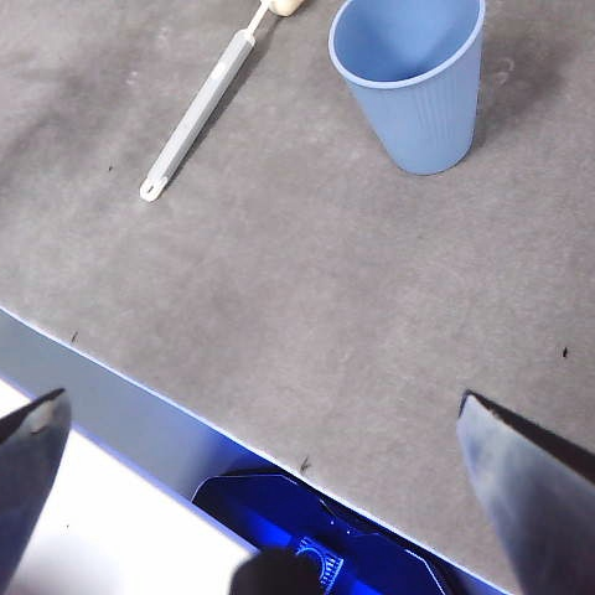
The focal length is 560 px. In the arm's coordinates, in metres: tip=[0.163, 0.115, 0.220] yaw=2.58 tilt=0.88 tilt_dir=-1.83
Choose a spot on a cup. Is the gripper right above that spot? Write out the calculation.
Cup: pixel (404, 55)
Spot straight below the gripper: (395, 501)
Offset right in the picture ≈ 0.039 m
Offset up in the picture ≈ 0.261 m
Picture right, in the arm's axes = (cos(yaw), sin(yaw)) = (cos(2.58), sin(2.58)) = (-0.846, 0.533)
Picture up, in the arm's axes = (-sin(yaw), cos(yaw)) = (-0.533, -0.846)
Move = offset right × picture right + offset up × picture up = 0.039 × (-0.846, 0.533) + 0.261 × (-0.533, -0.846) = (-0.172, -0.200) m
Target = tip + move = (0.163, 0.115) + (-0.172, -0.200) = (-0.009, -0.085) m
Distance to move = √((-0.172)² + (-0.200)²) = 0.264 m
Lined up (within 0.02 m)? 0.264 ≥ 0.02, so no
